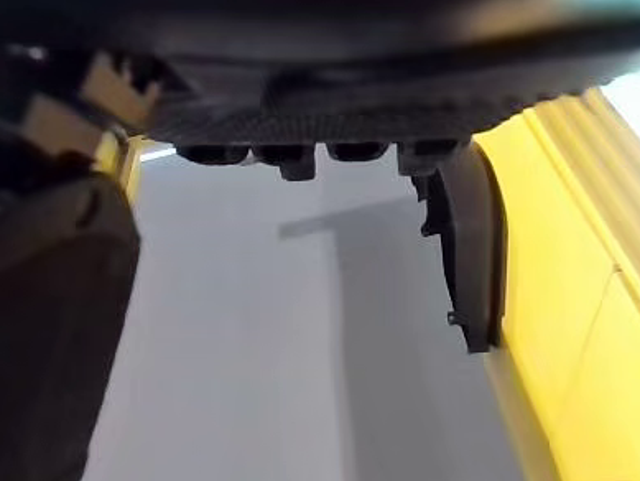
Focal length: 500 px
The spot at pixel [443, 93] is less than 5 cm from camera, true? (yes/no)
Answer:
No
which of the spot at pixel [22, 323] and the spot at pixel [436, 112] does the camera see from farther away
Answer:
spot at pixel [436, 112]
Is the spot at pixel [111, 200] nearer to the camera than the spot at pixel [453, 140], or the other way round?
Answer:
spot at pixel [111, 200]
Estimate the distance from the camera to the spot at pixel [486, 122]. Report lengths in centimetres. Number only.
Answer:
8.0
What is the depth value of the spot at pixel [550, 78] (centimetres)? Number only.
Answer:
6.2
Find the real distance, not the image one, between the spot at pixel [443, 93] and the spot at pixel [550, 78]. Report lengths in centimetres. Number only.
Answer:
1.2
